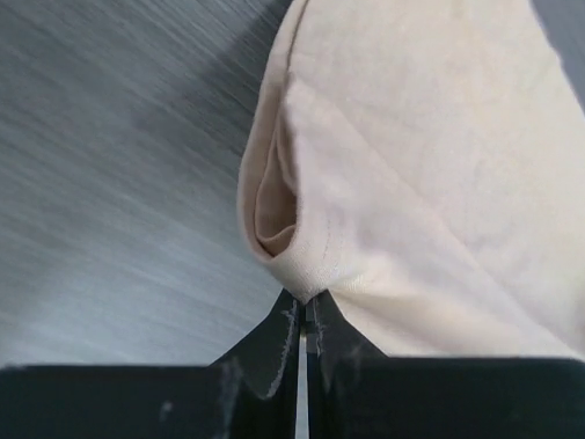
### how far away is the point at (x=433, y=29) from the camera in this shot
Roughly 11.9 inches from the viewpoint.

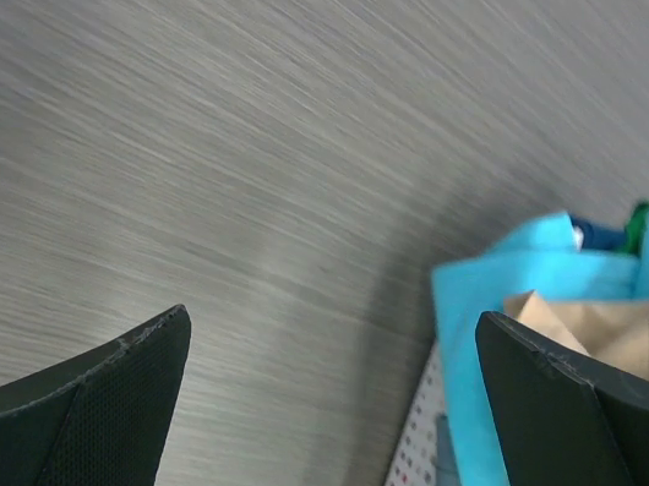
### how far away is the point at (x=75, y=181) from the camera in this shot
Roughly 9.9 inches from the viewpoint.

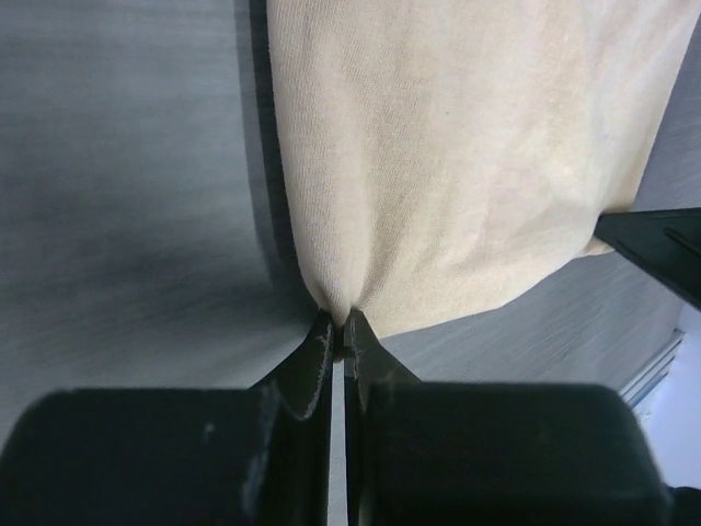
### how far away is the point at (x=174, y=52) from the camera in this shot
Roughly 3.7 inches from the viewpoint.

